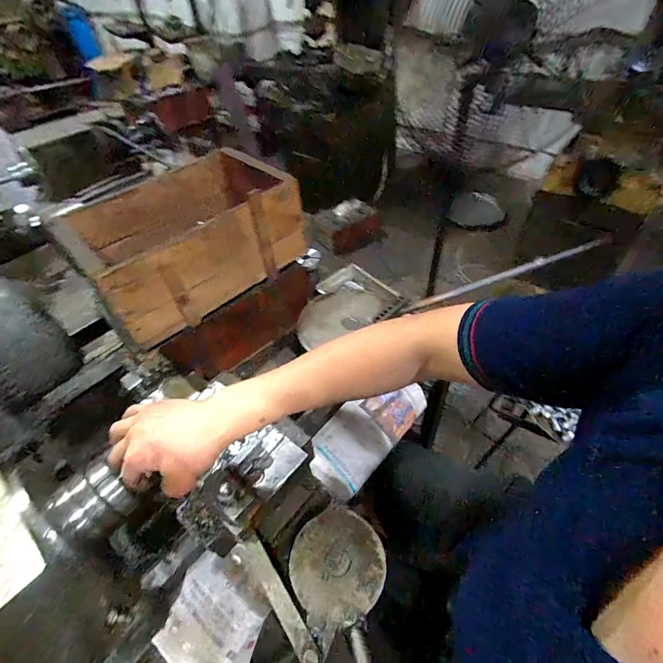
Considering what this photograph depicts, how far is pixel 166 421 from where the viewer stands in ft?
1.139

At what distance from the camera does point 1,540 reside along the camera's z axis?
314 millimetres

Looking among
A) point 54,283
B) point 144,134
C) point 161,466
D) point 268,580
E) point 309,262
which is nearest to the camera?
point 161,466

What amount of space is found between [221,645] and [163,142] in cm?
138.5

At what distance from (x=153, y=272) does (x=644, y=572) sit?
1.942ft

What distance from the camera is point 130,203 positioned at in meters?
0.704

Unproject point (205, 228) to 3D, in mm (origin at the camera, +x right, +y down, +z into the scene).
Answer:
(-198, -162, 582)

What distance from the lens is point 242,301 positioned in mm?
704

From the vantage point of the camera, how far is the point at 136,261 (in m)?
0.525

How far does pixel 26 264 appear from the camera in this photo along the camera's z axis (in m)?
1.014

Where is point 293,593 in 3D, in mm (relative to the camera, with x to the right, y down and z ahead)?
(-38, 267, 378)

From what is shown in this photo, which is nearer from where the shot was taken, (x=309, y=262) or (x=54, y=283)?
(x=309, y=262)

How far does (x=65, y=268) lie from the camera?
106.7cm

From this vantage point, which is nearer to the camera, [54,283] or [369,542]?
[369,542]

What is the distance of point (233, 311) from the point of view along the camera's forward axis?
2.305ft

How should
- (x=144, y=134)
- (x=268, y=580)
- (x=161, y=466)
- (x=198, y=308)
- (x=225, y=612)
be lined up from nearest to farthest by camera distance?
(x=161, y=466) < (x=268, y=580) < (x=225, y=612) < (x=198, y=308) < (x=144, y=134)

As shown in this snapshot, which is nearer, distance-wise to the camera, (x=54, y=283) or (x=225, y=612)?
(x=225, y=612)

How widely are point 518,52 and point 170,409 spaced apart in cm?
51.8

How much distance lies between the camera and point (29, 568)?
29.7 centimetres

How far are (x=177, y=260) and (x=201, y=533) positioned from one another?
0.381 m

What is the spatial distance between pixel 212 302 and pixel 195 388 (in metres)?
0.152

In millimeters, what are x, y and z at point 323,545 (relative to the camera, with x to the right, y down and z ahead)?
(-9, 231, 399)
